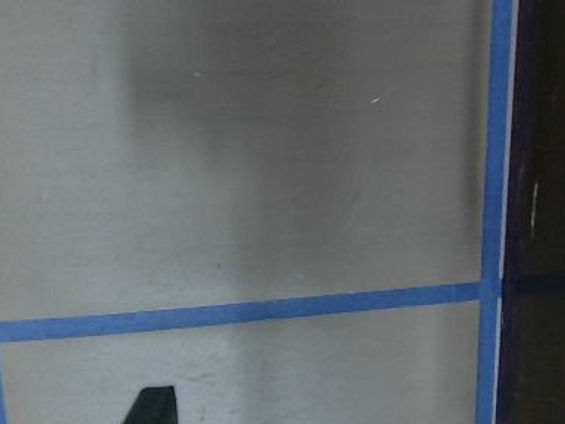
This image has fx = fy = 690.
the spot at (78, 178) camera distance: 0.307 m.
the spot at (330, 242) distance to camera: 0.327 m.
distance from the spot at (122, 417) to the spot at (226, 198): 0.119 m.
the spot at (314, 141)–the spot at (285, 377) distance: 0.119 m.
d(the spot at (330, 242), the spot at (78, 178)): 0.118 m.
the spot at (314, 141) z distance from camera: 0.312 m.
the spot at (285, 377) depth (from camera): 0.343 m.
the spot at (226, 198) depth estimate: 0.316 m.
